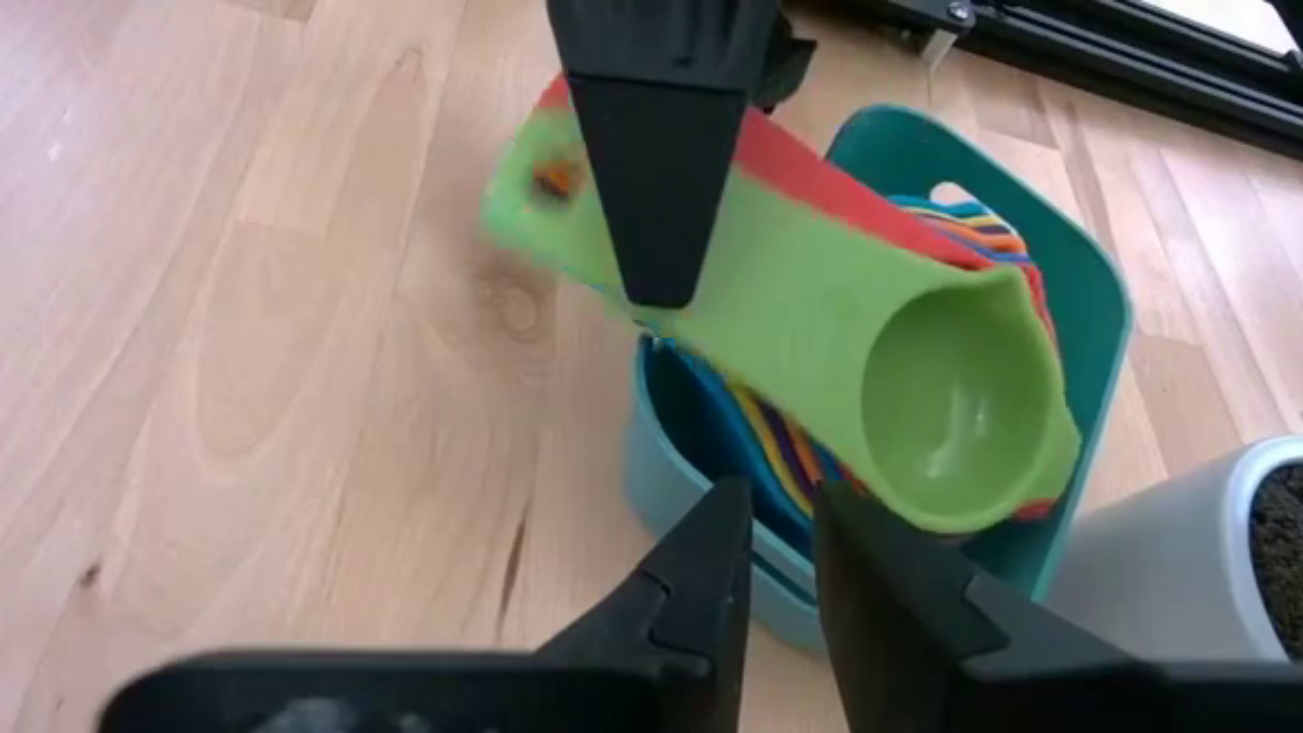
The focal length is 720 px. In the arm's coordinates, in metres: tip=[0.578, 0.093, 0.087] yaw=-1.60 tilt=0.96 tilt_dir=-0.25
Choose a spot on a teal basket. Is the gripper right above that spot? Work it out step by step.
Teal basket: pixel (904, 156)
Spot straight below the gripper: (646, 648)
Offset right in the picture ~ 0.064 m
Offset up in the picture ~ 0.143 m
Picture right, in the arm's axes = (cos(yaw), sin(yaw)) = (cos(-1.60), sin(-1.60)) = (-0.029, -1.000)
Picture up, in the arm's axes = (-sin(yaw), cos(yaw)) = (1.000, -0.029)
Move = offset right * picture right + offset up * picture up = 0.064 * (-0.029, -1.000) + 0.143 * (1.000, -0.029) = (0.141, -0.068) m
Target = tip + move = (0.578, 0.093) + (0.141, -0.068) = (0.719, 0.025) m
Distance to move = sqrt(0.141**2 + (-0.068)**2) = 0.157 m
Lined up (within 0.02 m)? 0.157 >= 0.02, so no
